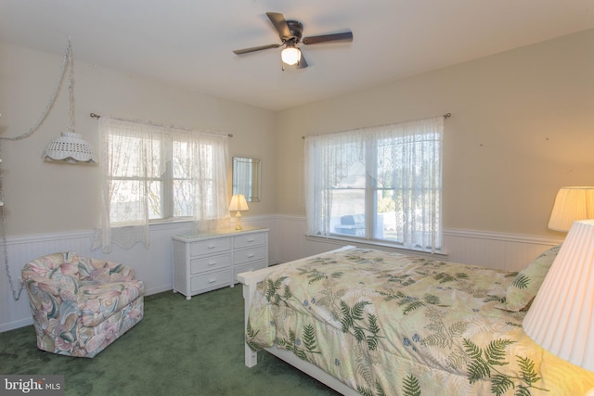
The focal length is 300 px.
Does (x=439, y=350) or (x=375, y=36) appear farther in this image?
(x=375, y=36)

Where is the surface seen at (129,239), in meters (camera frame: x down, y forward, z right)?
(0.49, 3.49, -1.97)

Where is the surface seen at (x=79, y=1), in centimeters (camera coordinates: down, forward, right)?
(-141, 213, -156)

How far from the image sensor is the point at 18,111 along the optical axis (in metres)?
2.82

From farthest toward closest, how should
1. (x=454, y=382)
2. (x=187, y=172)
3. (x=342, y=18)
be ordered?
(x=187, y=172), (x=342, y=18), (x=454, y=382)

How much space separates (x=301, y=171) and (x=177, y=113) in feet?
6.36

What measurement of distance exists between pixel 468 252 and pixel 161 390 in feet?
10.00

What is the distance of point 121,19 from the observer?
234cm

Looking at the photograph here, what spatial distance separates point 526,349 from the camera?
1.23 m

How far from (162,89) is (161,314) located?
268 cm

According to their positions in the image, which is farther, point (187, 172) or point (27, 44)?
point (187, 172)

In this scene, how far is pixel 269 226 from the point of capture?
16.5 ft

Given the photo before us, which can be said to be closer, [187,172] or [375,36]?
[375,36]

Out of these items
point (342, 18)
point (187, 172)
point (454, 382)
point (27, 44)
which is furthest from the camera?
point (187, 172)

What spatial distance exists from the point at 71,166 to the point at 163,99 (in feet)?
4.28

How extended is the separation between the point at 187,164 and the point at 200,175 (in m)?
0.21

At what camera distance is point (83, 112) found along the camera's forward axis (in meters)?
3.18

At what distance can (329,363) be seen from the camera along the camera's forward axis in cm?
179

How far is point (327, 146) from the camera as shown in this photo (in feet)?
14.1

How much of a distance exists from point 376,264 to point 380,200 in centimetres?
155

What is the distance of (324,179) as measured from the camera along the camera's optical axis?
4.32m

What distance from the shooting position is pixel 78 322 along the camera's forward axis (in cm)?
229

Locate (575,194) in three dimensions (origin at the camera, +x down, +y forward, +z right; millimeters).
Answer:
(-27, 2150, 2019)
